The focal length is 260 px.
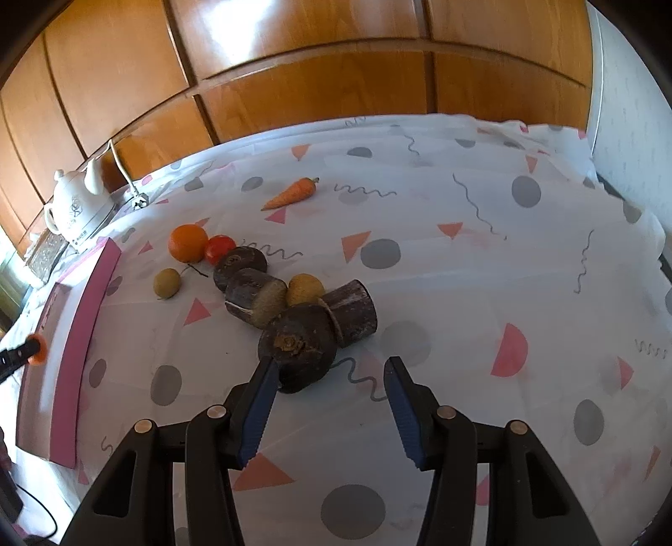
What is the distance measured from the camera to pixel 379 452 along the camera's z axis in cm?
10.8

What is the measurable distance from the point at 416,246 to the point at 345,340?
100 mm

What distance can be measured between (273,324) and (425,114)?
41.6 centimetres

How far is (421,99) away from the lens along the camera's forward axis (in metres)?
0.312

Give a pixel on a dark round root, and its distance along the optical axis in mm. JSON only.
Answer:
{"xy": [300, 342], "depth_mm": 127}

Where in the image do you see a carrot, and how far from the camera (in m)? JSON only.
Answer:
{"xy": [292, 193], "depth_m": 0.250}

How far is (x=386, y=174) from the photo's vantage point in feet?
0.834

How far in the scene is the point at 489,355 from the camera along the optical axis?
127mm

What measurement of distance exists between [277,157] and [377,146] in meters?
0.123

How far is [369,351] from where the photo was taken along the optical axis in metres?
0.146

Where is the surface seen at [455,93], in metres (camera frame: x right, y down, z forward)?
(0.205, -0.327, 0.291)

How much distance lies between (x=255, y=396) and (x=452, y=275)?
148 mm

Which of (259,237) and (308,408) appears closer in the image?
(308,408)

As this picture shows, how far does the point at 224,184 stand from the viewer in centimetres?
30.5

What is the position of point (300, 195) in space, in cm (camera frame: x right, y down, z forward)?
(-3.1, -10.1, 25.2)

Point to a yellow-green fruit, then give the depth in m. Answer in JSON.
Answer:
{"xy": [167, 283], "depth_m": 0.195}

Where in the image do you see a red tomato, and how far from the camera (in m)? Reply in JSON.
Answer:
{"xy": [219, 249], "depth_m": 0.204}

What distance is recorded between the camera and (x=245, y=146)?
361mm

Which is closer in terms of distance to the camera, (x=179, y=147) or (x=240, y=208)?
(x=240, y=208)

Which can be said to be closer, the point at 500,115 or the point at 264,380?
the point at 264,380

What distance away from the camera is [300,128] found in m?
0.356
